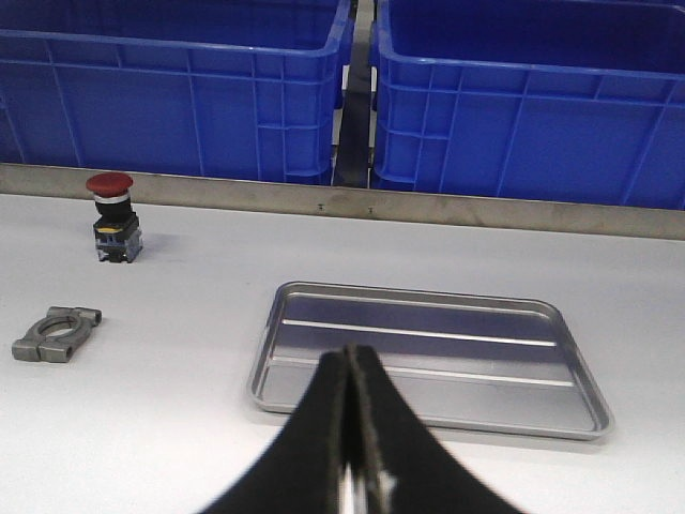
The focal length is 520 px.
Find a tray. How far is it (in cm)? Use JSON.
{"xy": [428, 358], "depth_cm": 38.2}
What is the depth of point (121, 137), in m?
0.55
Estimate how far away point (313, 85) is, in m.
0.50
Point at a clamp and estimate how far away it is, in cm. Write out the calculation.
Location: (56, 333)
Opposite edges: (31, 361), (87, 309)
Size in pixels = √((87 − 31)² + (361 − 309)²) = 76 px
Real size ≈ 5.2 cm
Depth = focal length × real size / size in pixels = 520 × 5.2 / 76 = 35.6 cm
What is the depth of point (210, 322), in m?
0.41
